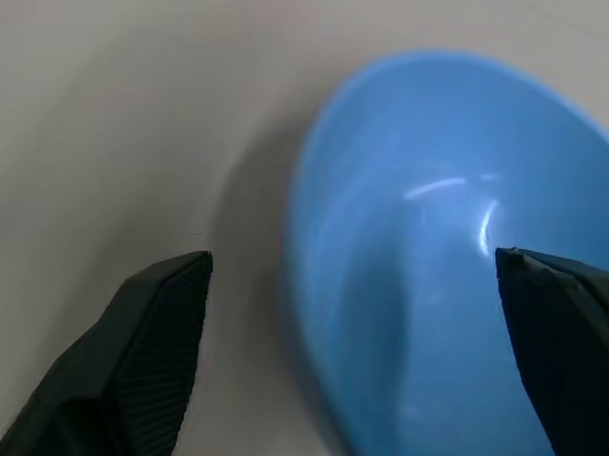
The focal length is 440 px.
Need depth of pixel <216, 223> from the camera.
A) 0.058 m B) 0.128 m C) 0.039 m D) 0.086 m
B
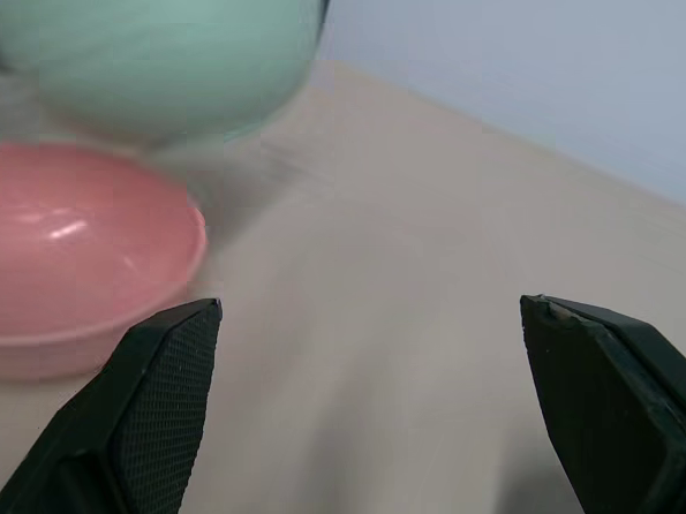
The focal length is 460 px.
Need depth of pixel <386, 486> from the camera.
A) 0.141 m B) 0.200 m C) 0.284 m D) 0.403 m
B
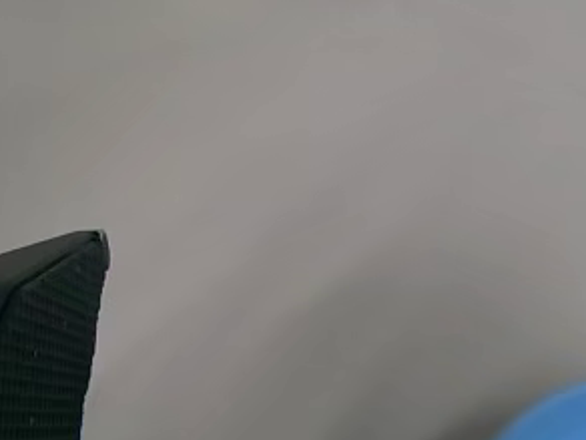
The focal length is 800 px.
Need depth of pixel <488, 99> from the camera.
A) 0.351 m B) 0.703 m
A
